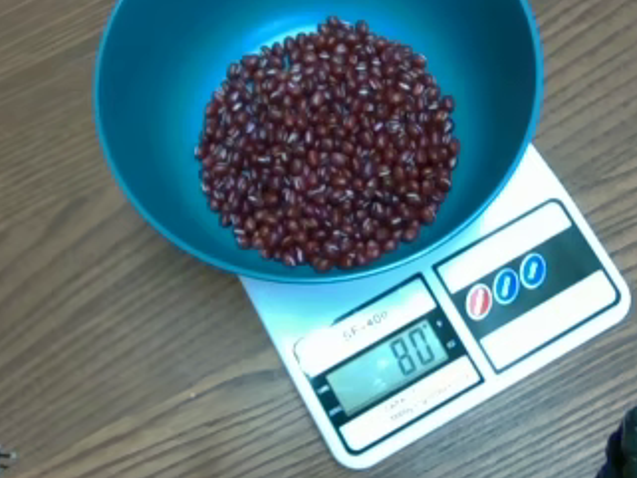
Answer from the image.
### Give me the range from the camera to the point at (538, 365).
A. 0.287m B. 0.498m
A

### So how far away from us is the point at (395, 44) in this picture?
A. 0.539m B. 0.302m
B

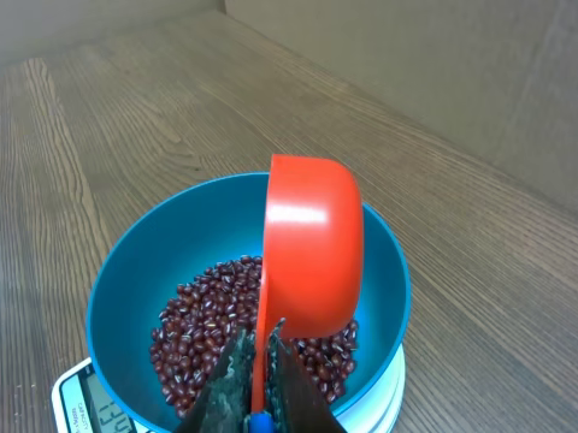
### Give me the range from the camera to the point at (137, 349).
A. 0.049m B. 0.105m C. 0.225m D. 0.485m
C

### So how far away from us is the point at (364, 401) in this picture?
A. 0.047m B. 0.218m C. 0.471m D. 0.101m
B

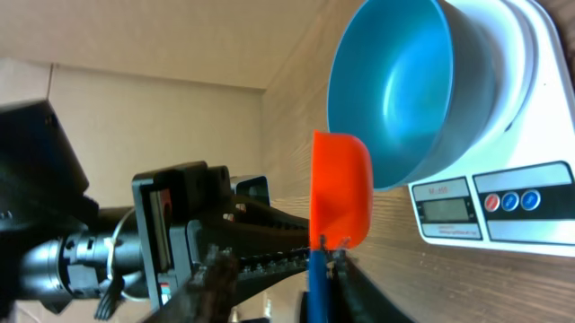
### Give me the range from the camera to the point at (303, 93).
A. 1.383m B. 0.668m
B

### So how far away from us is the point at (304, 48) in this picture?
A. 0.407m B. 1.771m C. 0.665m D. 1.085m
C

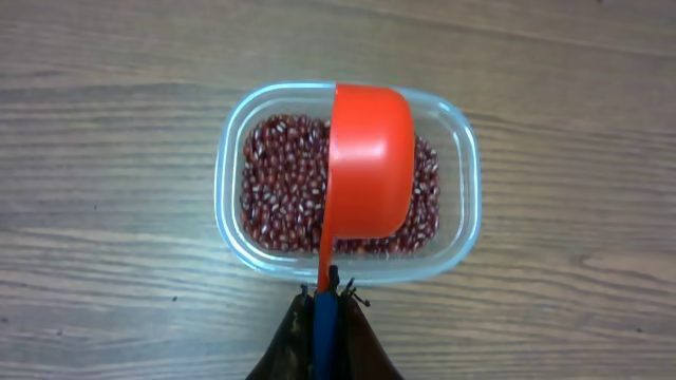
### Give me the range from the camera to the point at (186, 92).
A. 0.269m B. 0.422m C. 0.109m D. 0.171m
A

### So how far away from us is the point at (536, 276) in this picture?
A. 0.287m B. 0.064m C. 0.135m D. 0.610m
A

